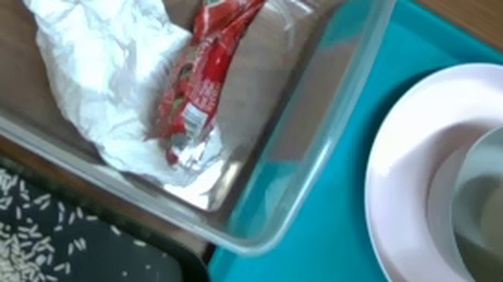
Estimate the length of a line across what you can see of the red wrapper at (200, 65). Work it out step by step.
True span ≈ 3.1 cm
Endpoints: (179, 56), (225, 76)
Apparent span = √((225 − 179)² + (76 − 56)²) = 50 px
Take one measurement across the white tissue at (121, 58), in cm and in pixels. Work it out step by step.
True span ≈ 9.0 cm
Endpoints: (52, 89), (186, 31)
Apparent span = √((186 − 52)² + (89 − 31)²) = 146 px
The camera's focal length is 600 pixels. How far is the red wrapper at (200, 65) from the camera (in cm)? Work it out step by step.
Distance = focal length × true span / apparent span = 600 × 3.1 / 50 = 37.2 cm
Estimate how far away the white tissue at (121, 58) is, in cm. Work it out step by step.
Distance = focal length × true span / apparent span = 600 × 9.0 / 146 = 37.0 cm
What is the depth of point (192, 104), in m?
0.353
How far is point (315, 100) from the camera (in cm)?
34.1
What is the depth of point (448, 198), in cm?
37.1
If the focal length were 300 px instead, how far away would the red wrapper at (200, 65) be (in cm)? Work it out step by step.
Distance = focal length × true span / apparent span = 300 × 3.1 / 50 = 18.6 cm
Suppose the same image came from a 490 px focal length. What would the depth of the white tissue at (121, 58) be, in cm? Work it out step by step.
Distance = focal length × true span / apparent span = 490 × 9.0 / 146 = 30.2 cm
